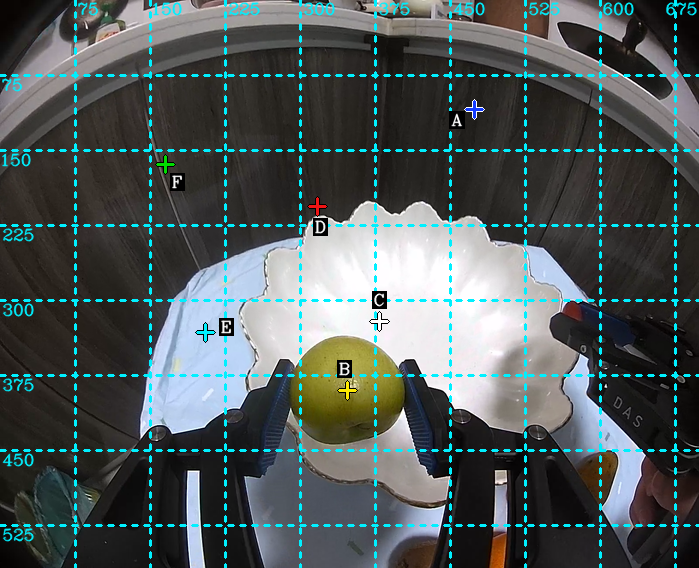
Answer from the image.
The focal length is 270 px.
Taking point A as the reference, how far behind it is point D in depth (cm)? 17.9
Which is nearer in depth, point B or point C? point B
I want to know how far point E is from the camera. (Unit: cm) 24.7
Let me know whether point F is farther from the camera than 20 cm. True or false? True
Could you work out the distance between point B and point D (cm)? 47.3
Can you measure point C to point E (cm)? 17.8
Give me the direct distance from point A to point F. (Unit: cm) 47.7
